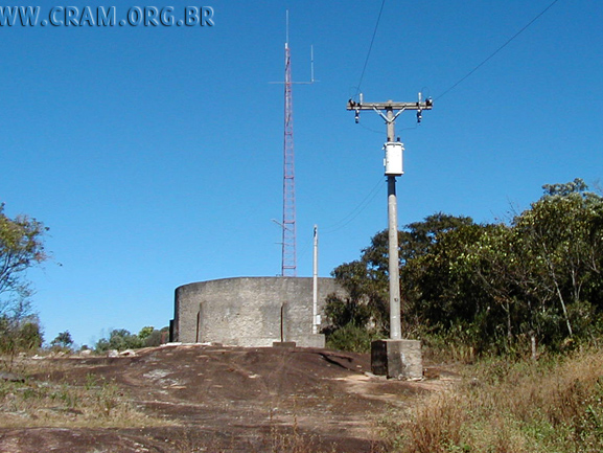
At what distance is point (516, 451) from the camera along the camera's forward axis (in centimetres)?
621

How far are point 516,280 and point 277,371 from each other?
6918 millimetres

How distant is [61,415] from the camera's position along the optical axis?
998cm

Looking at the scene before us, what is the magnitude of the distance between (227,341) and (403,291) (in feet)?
32.6

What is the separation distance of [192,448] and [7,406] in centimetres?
414

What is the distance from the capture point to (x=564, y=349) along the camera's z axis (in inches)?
580

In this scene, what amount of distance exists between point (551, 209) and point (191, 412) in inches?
430

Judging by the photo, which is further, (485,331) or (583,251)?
(485,331)

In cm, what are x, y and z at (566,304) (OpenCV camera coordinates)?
(690, 204, 1759)

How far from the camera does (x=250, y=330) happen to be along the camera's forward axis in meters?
33.4

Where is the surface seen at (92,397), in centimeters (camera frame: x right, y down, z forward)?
(-360, 294, 1193)

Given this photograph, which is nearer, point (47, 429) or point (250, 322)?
point (47, 429)

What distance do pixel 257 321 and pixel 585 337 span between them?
20.0 metres

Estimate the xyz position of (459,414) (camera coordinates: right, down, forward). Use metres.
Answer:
(1.58, 1.88, 6.81)

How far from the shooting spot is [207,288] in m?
35.1

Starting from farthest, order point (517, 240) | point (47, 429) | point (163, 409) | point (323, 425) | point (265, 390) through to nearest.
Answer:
1. point (517, 240)
2. point (265, 390)
3. point (163, 409)
4. point (323, 425)
5. point (47, 429)

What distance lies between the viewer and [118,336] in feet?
170

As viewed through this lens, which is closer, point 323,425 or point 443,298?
point 323,425

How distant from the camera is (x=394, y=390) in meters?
14.6

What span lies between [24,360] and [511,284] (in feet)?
43.7

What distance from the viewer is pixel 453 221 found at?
38.7 meters

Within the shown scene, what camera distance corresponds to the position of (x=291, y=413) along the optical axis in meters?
11.6

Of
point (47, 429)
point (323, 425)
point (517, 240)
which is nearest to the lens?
point (47, 429)
